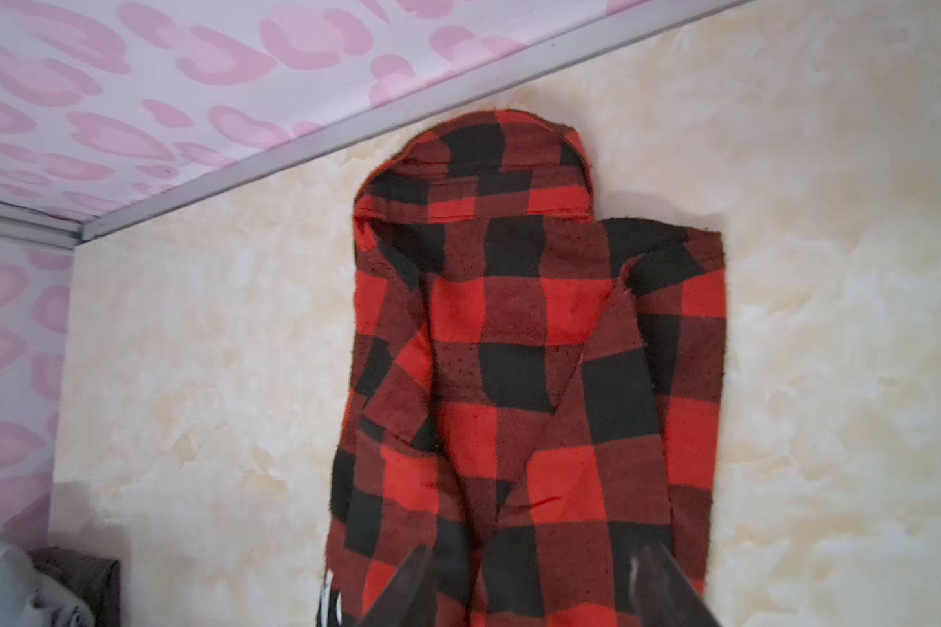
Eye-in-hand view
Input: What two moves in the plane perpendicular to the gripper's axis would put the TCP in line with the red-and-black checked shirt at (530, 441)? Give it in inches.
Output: It's 0.1 in right and 3.3 in down.
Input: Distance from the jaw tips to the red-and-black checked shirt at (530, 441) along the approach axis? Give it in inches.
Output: Looks like 5.3 in.
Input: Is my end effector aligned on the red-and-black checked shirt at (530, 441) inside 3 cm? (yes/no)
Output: No.
